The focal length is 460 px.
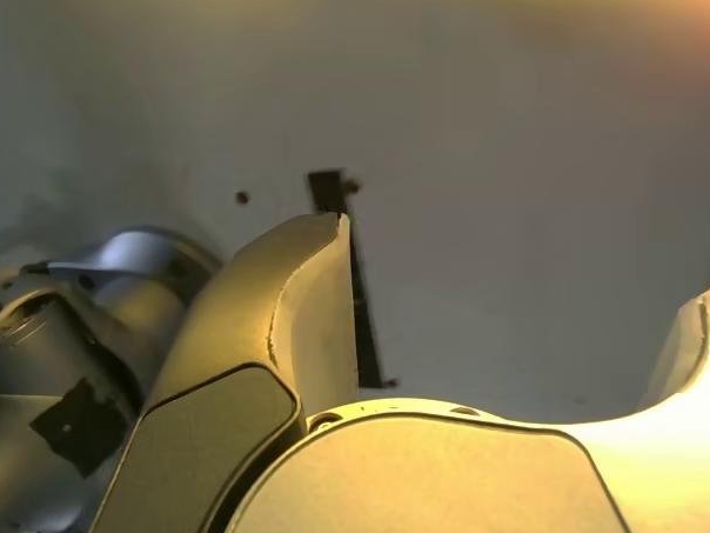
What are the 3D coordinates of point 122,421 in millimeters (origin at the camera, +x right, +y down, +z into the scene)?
(-117, 78, 227)

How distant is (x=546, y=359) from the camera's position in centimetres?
26.2

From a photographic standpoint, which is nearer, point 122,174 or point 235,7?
point 235,7

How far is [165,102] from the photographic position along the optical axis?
238 millimetres

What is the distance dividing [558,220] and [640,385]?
0.112 metres

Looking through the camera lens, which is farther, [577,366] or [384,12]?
[577,366]

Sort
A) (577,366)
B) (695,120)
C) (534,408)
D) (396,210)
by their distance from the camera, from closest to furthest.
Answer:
(695,120)
(396,210)
(577,366)
(534,408)

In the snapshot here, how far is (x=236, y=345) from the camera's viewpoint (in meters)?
0.075

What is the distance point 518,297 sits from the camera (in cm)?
24.7

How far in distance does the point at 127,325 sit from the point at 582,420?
26.8cm

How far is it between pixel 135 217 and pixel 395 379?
0.193 metres

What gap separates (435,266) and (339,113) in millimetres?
94

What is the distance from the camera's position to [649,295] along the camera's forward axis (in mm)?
230

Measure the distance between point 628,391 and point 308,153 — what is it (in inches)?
8.66

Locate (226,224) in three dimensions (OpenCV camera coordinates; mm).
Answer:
(-76, -25, 268)

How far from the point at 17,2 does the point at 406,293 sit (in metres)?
0.254

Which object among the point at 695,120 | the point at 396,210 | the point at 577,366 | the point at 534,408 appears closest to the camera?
the point at 695,120

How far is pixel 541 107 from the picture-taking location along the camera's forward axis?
19.9 cm

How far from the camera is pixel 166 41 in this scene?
221 mm

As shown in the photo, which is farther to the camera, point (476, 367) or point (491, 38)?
point (476, 367)

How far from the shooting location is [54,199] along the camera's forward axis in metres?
0.288

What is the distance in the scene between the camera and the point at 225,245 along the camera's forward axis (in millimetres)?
275

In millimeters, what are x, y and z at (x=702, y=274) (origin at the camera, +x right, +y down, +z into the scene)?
(163, 4, 218)
